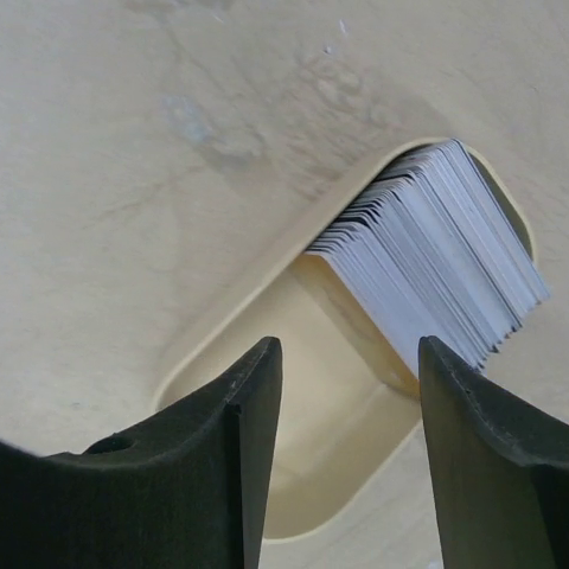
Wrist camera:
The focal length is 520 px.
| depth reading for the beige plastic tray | 27.0 cm. |
